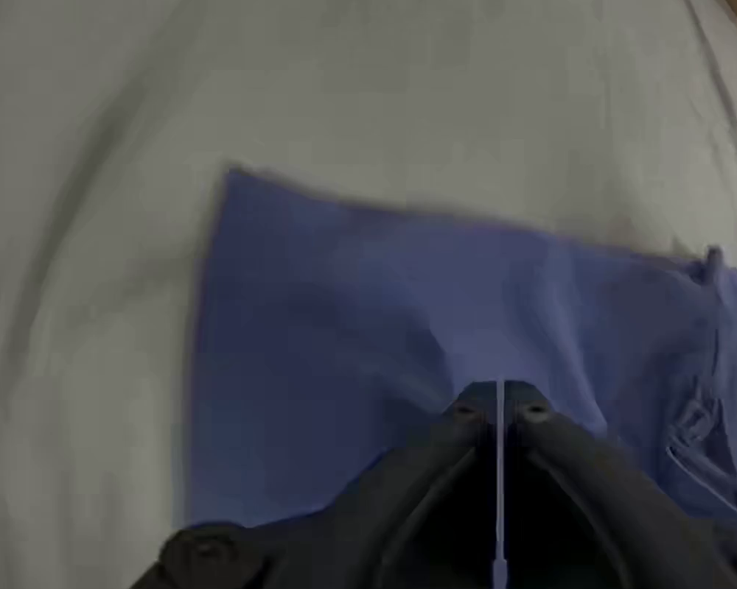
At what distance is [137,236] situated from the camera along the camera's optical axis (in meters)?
0.139

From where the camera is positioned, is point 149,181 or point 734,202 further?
point 734,202

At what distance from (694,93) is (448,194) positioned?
1.121ft

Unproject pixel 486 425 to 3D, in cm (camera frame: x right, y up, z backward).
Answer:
(2.5, -3.0, -9.0)

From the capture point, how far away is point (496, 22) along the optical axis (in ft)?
0.738

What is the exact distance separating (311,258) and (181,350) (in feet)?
0.184

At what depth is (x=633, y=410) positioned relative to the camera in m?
0.168

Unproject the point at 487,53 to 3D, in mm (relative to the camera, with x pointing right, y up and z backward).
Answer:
(64, 143, -212)

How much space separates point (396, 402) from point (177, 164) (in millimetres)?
119

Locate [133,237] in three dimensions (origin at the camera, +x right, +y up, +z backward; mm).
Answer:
(-85, 16, -139)

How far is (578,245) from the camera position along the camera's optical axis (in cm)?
18.7

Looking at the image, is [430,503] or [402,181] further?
[402,181]

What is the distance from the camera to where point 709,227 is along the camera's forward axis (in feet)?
0.761

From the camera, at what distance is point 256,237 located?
0.150 meters

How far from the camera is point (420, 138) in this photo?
0.182 metres

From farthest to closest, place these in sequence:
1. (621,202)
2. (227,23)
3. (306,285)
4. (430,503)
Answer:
(621,202)
(227,23)
(306,285)
(430,503)

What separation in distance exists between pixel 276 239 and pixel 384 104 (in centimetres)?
8.4

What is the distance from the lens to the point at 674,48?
312 millimetres

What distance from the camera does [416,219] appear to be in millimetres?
168

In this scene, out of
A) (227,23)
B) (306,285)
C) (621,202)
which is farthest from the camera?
(621,202)

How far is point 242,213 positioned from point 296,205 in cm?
2.1

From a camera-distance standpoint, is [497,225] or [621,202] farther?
[621,202]

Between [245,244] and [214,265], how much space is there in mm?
14
